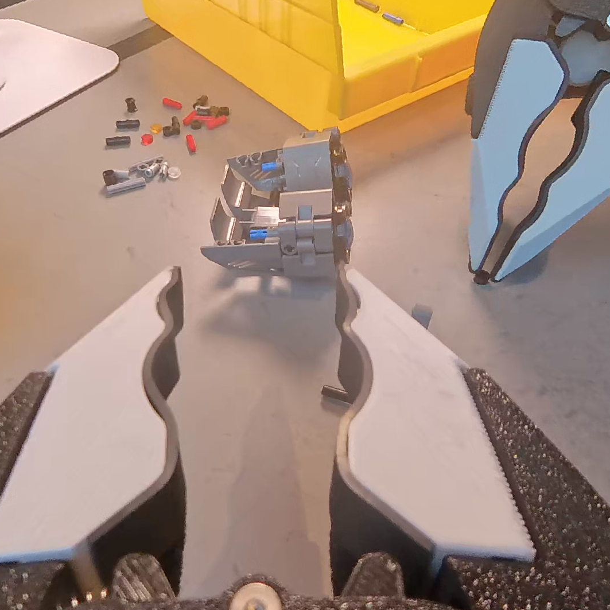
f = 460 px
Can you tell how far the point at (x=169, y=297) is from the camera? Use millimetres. About 121 millimetres from the camera.
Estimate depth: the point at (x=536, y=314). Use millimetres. The camera is 239 millimetres from the point at (x=536, y=314).
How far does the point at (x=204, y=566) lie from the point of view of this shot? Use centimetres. 15.6 centimetres or so.
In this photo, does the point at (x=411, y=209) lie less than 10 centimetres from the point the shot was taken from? No.
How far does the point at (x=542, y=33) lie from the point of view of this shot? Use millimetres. About 202 millimetres.
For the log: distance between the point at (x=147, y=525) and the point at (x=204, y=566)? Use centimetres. Somewhere around 10.8 centimetres.
